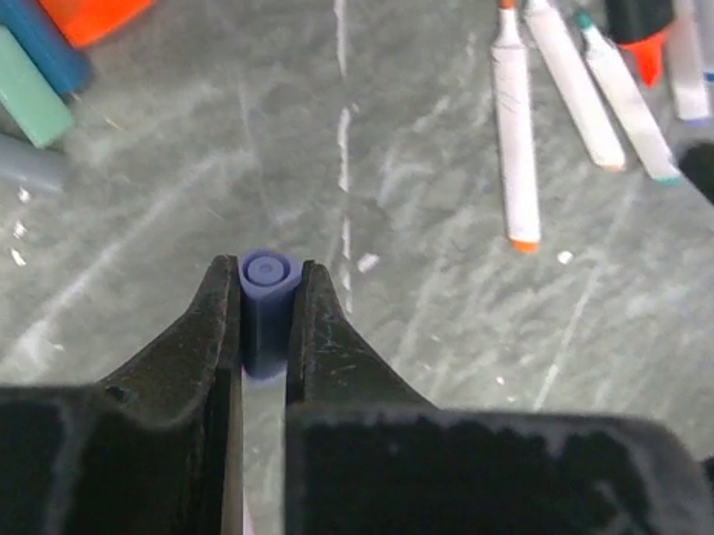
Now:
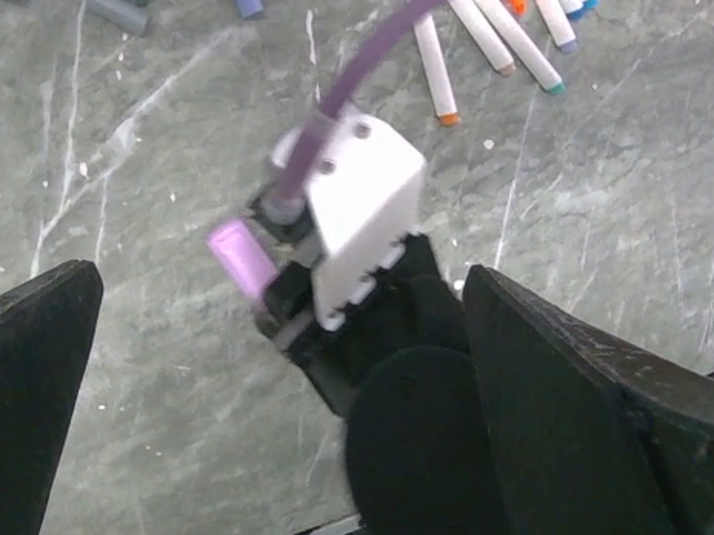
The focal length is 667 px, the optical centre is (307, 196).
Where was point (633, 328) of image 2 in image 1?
[672, 419]
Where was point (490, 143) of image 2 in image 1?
[566, 256]
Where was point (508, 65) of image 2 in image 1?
[616, 161]
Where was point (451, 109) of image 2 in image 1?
[533, 233]
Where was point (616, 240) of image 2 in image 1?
[680, 336]
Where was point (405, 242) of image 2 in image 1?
out of view
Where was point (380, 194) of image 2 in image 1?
out of view
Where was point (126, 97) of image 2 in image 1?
[34, 290]
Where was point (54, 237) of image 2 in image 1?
out of view
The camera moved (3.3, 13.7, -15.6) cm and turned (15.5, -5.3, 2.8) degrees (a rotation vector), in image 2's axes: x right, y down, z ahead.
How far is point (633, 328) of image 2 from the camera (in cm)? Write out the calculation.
Same point in image 1: (672, 419)
Lens distortion: small
Corrected for the turn = (672, 419) rotated by (-15.5, 5.3, -2.8) degrees = (837, 644)
Shift in y = 644 - 328 = 316 px
Pixels from centre = 644 - 196 = 448 px
Depth = (focal length · move down - pixels from centre · move ahead) / shift = (667 · 13.7 - 448 · (-15.6)) / 316 = (9137.9 - (-6988.8)) / 316 = 16126.7 / 316 = 51.0 cm
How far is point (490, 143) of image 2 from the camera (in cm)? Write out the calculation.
Same point in image 1: (566, 256)
Lens distortion: small
Corrected for the turn = (566, 256) rotated by (-15.5, 5.3, -2.8) degrees = (667, 438)
Shift in y = 438 - 143 = 295 px
Pixels from centre = 438 - 196 = 242 px
Depth = (focal length · move down - pixels from centre · move ahead) / shift = (667 · 13.7 - 242 · (-15.6)) / 295 = (9137.9 - (-3775.2)) / 295 = 12913.1 / 295 = 43.8 cm
